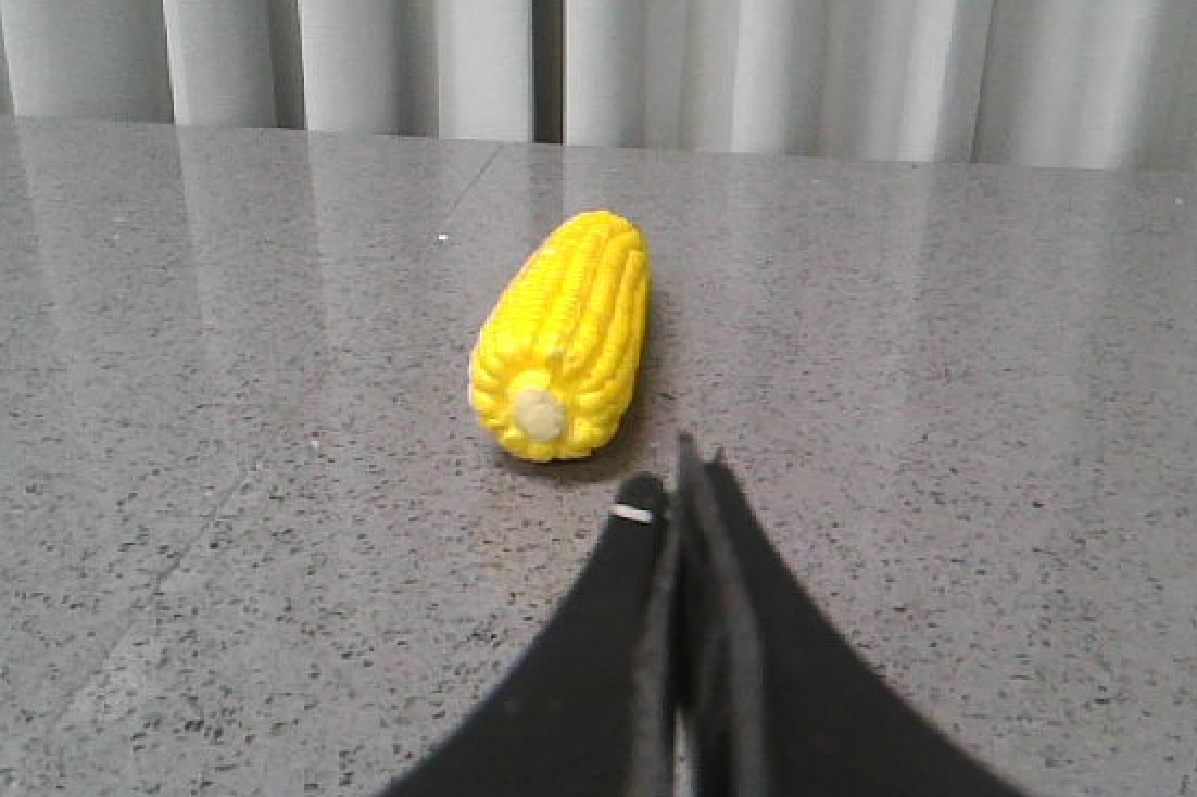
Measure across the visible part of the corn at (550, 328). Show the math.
Actual size ≈ 4.9 cm
Opposite edges: (496, 304), (639, 367)
Apparent size = √((639 - 496)² + (367 - 304)²) = 156 px
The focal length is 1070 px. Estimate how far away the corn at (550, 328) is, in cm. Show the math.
Depth = focal length × actual size / apparent size = 1070 × 4.9 / 156 = 33.6 cm
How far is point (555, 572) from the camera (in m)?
0.282
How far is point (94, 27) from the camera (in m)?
0.727
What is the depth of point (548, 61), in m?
0.728
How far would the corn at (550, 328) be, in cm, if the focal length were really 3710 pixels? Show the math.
Depth = focal length × actual size / apparent size = 3710 × 4.9 / 156 = 116.5 cm
